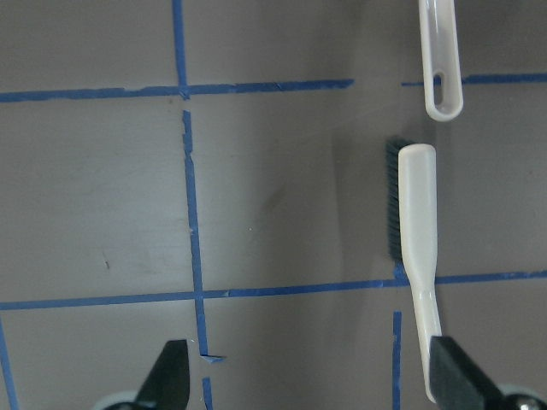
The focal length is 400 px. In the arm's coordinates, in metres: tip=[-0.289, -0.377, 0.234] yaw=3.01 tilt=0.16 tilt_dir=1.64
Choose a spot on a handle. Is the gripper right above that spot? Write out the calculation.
Handle: pixel (438, 16)
Spot straight below the gripper: (281, 198)
Gap right in the image: about 0.142 m
Gap up in the image: about 0.165 m
Image right, in the arm's axes = (cos(yaw), sin(yaw)) = (cos(3.01), sin(3.01)) = (-0.991, 0.131)
Image up, in the arm's axes = (-sin(yaw), cos(yaw)) = (-0.131, -0.991)
Move = gap right * image right + gap up * image up = 0.142 * (-0.991, 0.131) + 0.165 * (-0.131, -0.991) = (-0.162, -0.145) m
Target = tip + move = (-0.289, -0.377) + (-0.162, -0.145) = (-0.451, -0.522) m
Length of the move = sqrt((-0.162)^2 + (-0.145)^2) = 0.217 m
Lined up (within 0.02 m)? 0.217 >= 0.02, so no
